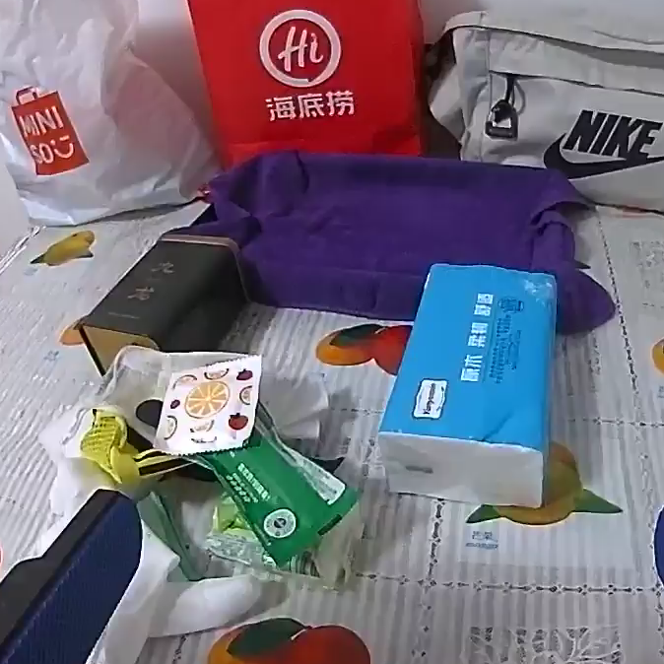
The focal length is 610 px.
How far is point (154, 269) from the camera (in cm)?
43.7
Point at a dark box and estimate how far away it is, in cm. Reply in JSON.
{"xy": [180, 295], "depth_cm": 41.1}
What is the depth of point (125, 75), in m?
0.54
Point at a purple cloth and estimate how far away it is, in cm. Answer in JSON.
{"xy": [334, 232], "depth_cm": 56.7}
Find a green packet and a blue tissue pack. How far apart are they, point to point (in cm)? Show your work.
Green packet: pixel (290, 498), depth ≈ 29.9 cm
Blue tissue pack: pixel (465, 428), depth ≈ 30.8 cm
Offset across the image ≈ 9.7 cm
Depth offset = 30.8 − 29.9 = 0.9 cm
Straight-line distance = √(offset across the image² + depth offset²) = √(9.7² + 0.9²) = 9.7 cm
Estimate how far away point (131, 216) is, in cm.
64.6
